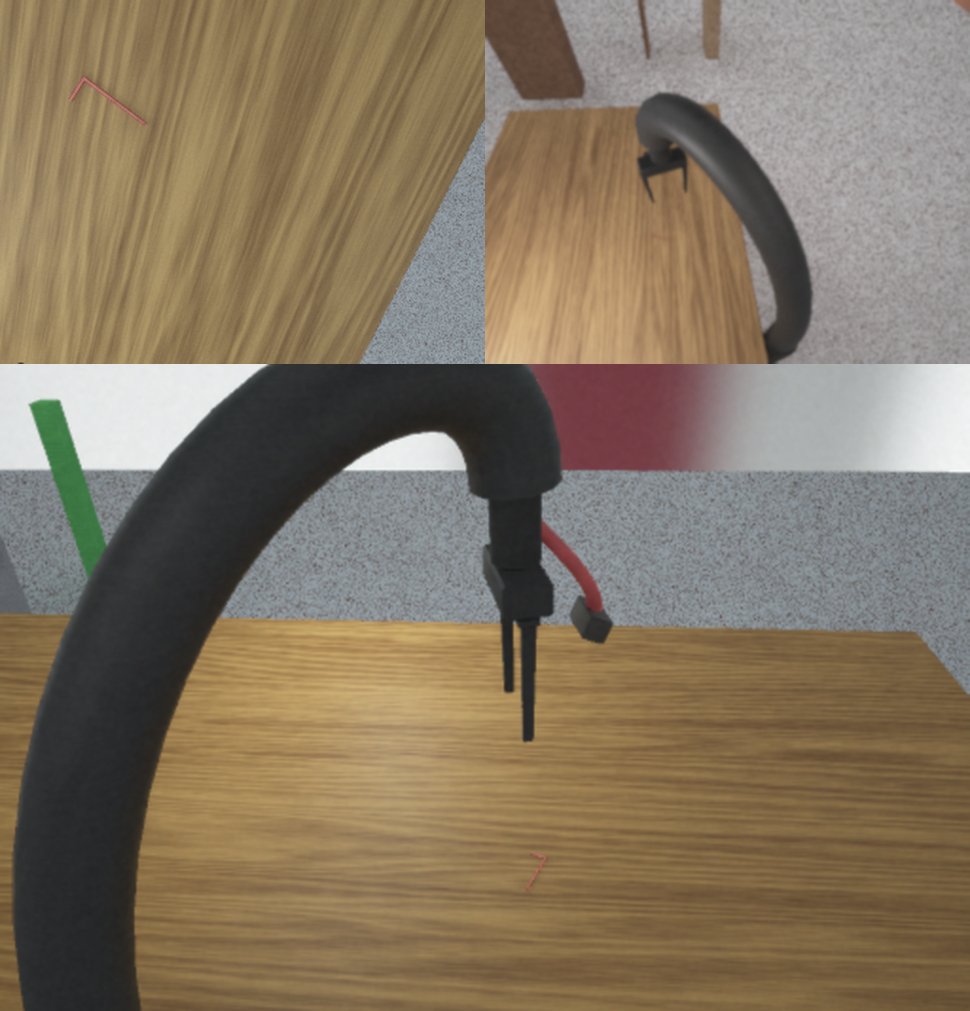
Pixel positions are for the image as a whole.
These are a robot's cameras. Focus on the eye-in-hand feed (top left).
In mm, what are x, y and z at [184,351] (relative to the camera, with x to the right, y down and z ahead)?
(-55, 162, 404)

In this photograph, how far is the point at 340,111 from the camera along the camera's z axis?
36.9cm

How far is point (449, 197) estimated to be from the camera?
1394mm

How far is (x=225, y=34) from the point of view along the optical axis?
0.338 meters

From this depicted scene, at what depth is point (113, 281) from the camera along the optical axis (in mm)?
373

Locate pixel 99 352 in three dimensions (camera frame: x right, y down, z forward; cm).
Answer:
(-13.5, 16.2, 39.0)

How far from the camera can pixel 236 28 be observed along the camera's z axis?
338mm

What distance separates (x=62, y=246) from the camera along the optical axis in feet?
1.170

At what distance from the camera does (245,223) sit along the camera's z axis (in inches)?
14.96

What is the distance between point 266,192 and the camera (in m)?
0.376
